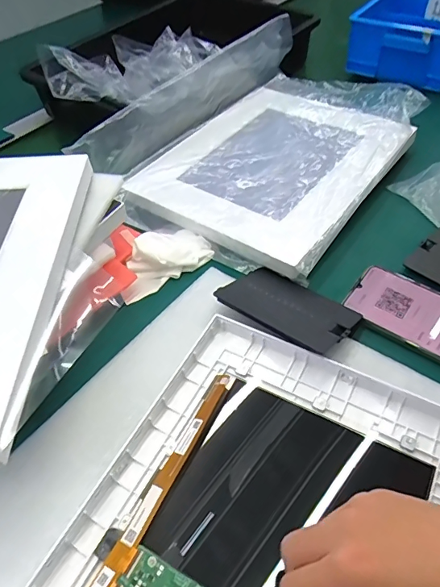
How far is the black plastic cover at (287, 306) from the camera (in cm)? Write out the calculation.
Edges: (229, 283), (343, 337)
True span: about 12.1 cm
Span in pixels = sqrt((343 - 229)^2 + (337 - 283)^2) = 126 px
Focal length: about 450 px
Depth = focal length * true span / span in pixels = 450 * 12.1 / 126 = 43.2 cm
